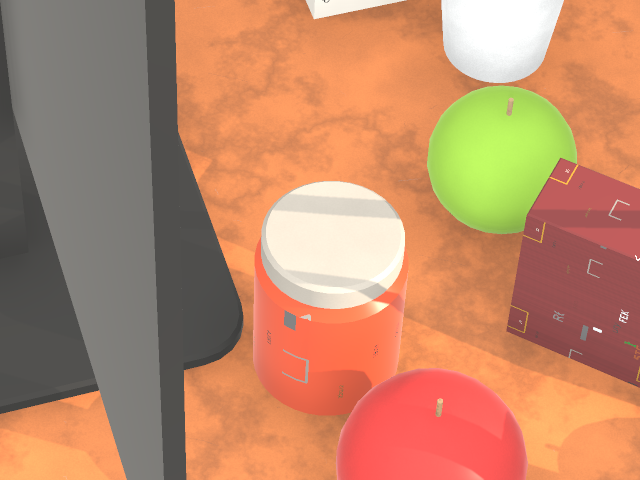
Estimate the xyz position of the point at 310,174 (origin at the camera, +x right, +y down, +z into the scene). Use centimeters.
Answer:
(-0.5, -3.3, 109.9)

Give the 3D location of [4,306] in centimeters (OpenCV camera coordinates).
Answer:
(-15.0, 3.2, 102.8)

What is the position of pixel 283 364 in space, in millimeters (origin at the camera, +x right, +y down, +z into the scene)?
(-17, 56, 980)

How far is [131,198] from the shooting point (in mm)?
671

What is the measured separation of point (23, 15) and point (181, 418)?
0.21 metres

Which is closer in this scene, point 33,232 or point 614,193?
point 614,193

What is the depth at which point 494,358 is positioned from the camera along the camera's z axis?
103.2 cm

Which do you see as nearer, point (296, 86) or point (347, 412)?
point (347, 412)

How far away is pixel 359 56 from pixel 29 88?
0.974 ft

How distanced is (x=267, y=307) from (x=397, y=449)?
0.09m

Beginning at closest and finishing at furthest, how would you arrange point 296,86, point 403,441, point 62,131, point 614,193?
point 62,131, point 403,441, point 614,193, point 296,86

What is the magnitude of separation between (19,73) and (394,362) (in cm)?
22.2

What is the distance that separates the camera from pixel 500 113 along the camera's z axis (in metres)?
1.04

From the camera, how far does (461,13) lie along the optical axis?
1107mm

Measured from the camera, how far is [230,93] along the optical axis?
44.52 inches

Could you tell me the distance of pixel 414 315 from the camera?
1046 mm

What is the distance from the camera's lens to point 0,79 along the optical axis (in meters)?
0.95

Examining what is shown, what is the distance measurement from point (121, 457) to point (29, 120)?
155mm

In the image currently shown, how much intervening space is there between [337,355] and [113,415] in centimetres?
14.0

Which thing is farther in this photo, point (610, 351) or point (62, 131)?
point (610, 351)

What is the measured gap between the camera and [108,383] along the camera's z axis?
0.85 metres

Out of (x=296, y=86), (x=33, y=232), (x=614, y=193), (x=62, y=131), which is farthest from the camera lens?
(x=296, y=86)

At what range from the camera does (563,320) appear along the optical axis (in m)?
1.01
